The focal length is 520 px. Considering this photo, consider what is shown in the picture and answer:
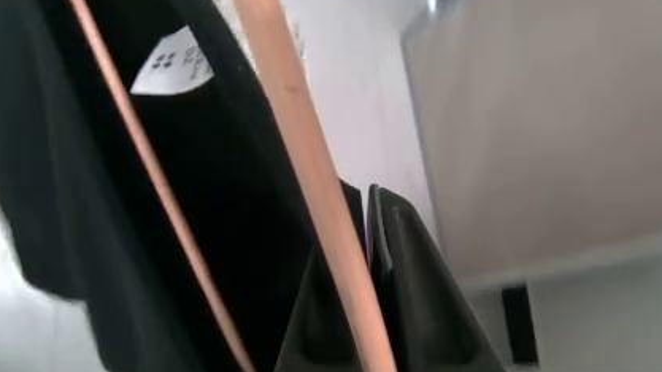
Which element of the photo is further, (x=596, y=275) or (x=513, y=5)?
(x=513, y=5)

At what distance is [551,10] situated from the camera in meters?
1.29

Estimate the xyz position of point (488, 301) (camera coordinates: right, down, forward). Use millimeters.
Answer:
(423, 312, 1378)

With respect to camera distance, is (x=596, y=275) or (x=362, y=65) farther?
(x=362, y=65)

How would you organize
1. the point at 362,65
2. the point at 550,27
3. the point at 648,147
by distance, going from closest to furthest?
the point at 648,147 → the point at 550,27 → the point at 362,65

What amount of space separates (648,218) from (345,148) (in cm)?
78.2

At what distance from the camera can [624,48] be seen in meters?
1.12

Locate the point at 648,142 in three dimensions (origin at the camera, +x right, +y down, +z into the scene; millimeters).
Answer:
(644, -88, 1054)

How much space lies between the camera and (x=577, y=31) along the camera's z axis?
4.007 ft

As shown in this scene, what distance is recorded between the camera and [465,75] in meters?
1.50

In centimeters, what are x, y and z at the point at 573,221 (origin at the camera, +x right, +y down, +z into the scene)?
(54.9, 8.2, 116.6)

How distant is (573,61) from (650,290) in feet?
1.77

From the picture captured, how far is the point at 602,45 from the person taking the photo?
1.16 metres

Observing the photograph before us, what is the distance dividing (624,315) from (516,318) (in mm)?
272

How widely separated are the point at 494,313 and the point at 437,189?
39.3cm

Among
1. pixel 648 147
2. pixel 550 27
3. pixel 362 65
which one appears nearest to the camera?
pixel 648 147

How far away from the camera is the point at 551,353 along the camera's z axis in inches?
48.01

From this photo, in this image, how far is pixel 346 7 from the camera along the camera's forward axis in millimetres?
1618

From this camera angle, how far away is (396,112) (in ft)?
5.36

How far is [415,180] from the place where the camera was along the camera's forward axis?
1.62 m

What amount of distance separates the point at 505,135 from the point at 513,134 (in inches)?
0.92

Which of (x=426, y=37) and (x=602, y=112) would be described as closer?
(x=602, y=112)

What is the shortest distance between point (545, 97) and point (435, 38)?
472 millimetres
